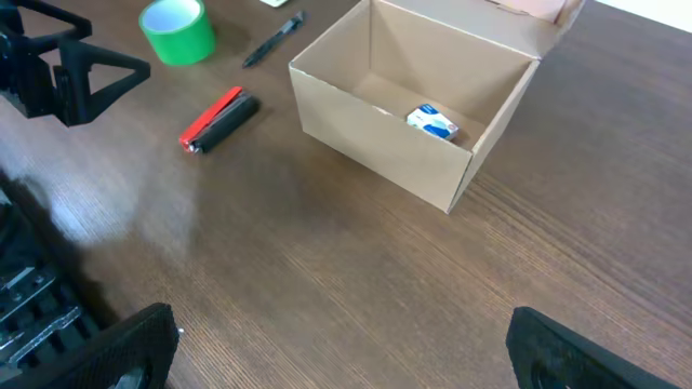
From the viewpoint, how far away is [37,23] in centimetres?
56.9

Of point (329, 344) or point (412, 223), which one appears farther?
point (412, 223)

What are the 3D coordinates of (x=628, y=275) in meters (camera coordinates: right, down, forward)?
(0.260, 0.075, 0.316)

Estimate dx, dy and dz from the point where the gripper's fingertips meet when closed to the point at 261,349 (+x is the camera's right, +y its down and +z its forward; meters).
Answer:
(-0.070, 0.099, 0.204)

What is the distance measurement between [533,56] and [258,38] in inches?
14.64

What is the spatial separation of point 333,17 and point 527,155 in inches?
13.66

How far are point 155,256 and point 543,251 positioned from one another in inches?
14.87

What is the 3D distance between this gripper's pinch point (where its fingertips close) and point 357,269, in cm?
24.0

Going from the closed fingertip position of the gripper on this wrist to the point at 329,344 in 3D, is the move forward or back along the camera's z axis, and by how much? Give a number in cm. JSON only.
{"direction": "forward", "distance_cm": 20.4}

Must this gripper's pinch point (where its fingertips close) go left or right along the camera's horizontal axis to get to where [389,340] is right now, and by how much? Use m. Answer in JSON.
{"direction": "right", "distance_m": 0.040}

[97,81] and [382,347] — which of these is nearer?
[382,347]

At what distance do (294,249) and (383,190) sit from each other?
111 millimetres

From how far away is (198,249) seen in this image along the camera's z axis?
0.35m

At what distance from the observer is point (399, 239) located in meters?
0.34

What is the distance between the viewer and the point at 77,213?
0.38 meters

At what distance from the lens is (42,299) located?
1.015ft

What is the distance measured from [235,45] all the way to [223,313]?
38.1cm

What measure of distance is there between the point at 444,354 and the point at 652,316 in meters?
0.18

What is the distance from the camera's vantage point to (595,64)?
45.6cm

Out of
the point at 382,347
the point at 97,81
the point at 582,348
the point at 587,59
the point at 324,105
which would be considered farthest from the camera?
the point at 97,81

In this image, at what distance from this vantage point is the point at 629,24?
49.4 centimetres

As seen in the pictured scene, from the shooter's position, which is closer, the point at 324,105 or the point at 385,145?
the point at 385,145

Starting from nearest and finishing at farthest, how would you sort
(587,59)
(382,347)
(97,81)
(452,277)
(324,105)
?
1. (382,347)
2. (452,277)
3. (324,105)
4. (587,59)
5. (97,81)

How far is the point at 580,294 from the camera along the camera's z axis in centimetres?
30.9

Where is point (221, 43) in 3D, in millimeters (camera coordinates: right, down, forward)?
(-179, -220, 514)

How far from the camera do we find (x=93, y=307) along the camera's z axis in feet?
1.06

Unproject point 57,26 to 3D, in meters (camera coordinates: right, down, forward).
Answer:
(-0.463, -0.271, 0.565)
